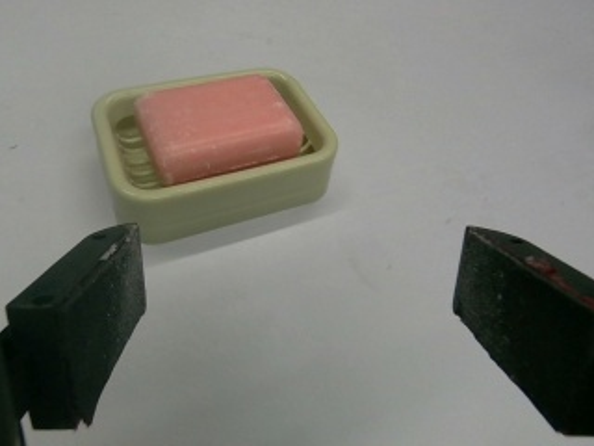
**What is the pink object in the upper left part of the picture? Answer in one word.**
Soap

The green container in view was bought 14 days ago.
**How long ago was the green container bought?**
It was bought 14 days ago.

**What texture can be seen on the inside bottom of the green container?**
The inside bottom has raised ridges.

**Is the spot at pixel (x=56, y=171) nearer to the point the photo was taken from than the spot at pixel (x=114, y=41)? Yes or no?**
Yes.

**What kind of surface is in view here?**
It is a plain, smooth, whitish-grey surface.

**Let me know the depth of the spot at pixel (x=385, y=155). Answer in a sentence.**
Its depth is about 10.8 inches.

